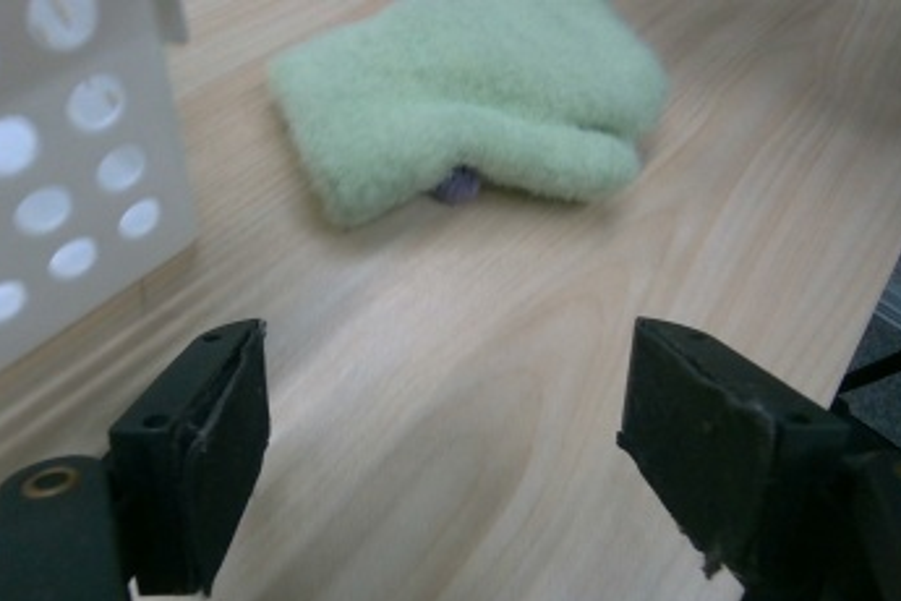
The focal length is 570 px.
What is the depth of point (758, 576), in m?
0.066
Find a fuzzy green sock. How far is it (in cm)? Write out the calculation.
Pixel: (507, 87)
Endpoints: (290, 122), (664, 82)
Apparent size = √((664 - 290)² + (122 - 82)²) = 376 px
Actual size ≈ 10.7 cm
Distance from the camera = focal length · actual size / apparent size = 570 · 10.7 / 376 = 16.2 cm
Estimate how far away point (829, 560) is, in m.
0.062
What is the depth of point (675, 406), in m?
0.081
